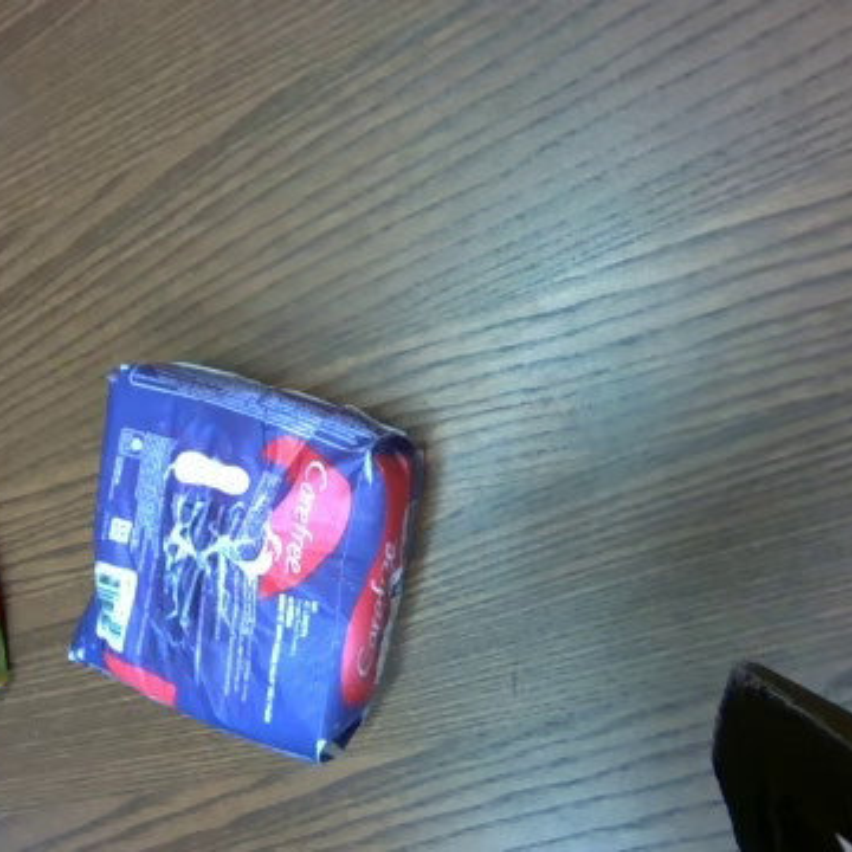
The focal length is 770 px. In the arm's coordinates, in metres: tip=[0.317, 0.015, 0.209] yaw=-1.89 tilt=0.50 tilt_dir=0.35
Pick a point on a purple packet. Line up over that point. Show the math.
Purple packet: pixel (261, 483)
Where the gripper would land: (520, 489)
Offset right in the picture ≈ -0.084 m
Offset up in the picture ≈ 0.005 m
Picture right, in the arm's axes = (cos(yaw), sin(yaw)) = (cos(-1.89), sin(-1.89)) = (-0.314, -0.949)
Picture up, in the arm's axes = (-sin(yaw), cos(yaw)) = (0.949, -0.314)
Move = offset right × picture right + offset up × picture up = -0.084 × (-0.314, -0.949) + 0.005 × (0.949, -0.314) = (0.031, 0.078) m
Target = tip + move = (0.317, 0.015) + (0.031, 0.078) = (0.348, 0.093) m
Distance to move = √(0.031² + 0.078²) = 0.084 m
Lined up before the move (within 0.02 m)? 0.084 ≥ 0.02, so no
